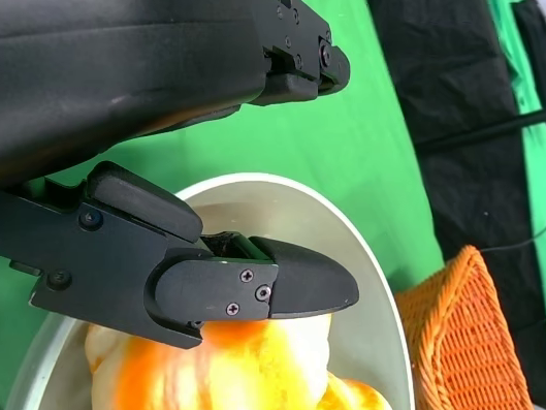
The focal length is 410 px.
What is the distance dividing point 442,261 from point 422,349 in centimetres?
28.6

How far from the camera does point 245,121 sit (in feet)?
0.997

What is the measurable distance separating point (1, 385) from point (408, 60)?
2.737 ft

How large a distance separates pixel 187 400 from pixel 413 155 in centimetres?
47.8

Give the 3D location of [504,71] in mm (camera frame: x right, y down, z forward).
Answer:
(424, -244, 728)

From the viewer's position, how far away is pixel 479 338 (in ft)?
1.358

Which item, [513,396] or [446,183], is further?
[446,183]

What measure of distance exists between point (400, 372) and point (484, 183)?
688 mm

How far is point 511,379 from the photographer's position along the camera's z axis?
1.359 ft

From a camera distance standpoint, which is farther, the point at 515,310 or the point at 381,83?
the point at 515,310

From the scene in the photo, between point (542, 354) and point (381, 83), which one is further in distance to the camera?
point (542, 354)

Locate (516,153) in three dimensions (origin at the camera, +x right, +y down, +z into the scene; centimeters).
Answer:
(46.4, -9.8, 75.6)

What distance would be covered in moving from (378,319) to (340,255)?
4.3cm

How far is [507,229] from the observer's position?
796mm

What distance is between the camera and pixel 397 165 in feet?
1.608

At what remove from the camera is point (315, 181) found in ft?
1.166

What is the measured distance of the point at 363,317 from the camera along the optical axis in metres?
0.236

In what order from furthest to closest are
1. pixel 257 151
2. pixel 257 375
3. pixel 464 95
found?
pixel 464 95 > pixel 257 151 > pixel 257 375

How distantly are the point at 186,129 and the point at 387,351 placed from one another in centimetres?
18.3

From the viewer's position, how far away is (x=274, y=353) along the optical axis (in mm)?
135

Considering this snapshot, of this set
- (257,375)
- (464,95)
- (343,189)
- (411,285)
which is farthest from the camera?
(464,95)

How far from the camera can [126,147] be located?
0.229 meters

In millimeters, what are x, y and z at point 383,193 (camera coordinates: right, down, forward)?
(123, -13, 447)
